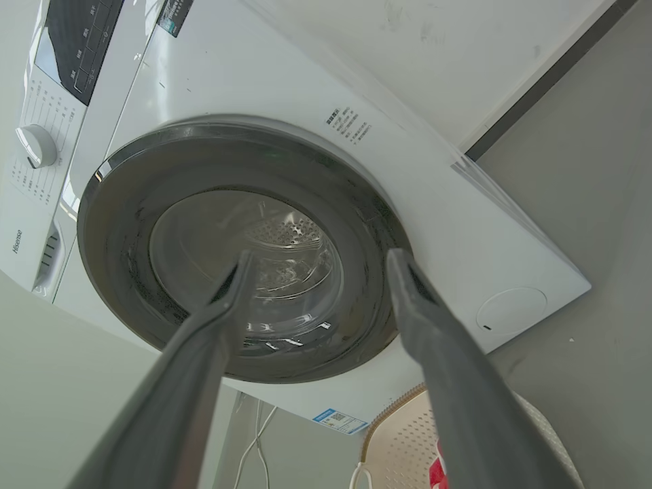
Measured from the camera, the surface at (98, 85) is 379 mm away.
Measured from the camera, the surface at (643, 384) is 444 mm away.
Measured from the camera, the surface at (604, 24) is 801 mm away.
